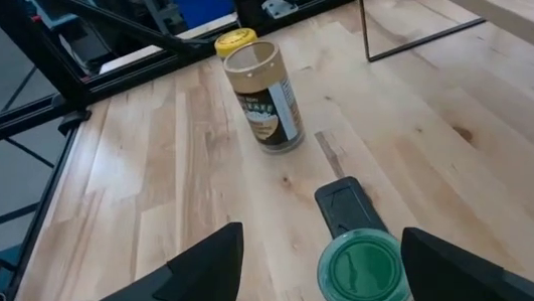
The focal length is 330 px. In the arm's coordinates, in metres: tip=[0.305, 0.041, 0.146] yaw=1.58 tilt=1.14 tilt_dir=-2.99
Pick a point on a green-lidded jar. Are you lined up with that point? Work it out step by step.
Green-lidded jar: pixel (365, 285)
Going straight down, the gripper lands at: (351, 300)
Error right in the picture ≈ 0.007 m
Error up in the picture ≈ 0.006 m
Picture right, in the arm's axes = (cos(yaw), sin(yaw)) = (cos(1.58), sin(1.58)) = (-0.009, 1.000)
Picture up, in the arm's axes = (-sin(yaw), cos(yaw)) = (-1.000, -0.009)
Move = error right * picture right + error up * picture up = 0.007 * (-0.009, 1.000) + 0.006 * (-1.000, -0.009) = (-0.006, 0.007) m
Target = tip + move = (0.305, 0.041) + (-0.006, 0.007) = (0.299, 0.048) m
Distance to move = sqrt((-0.006)^2 + 0.007^2) = 0.009 m
Lined up (within 0.02 m)? 0.009 < 0.02, so yes
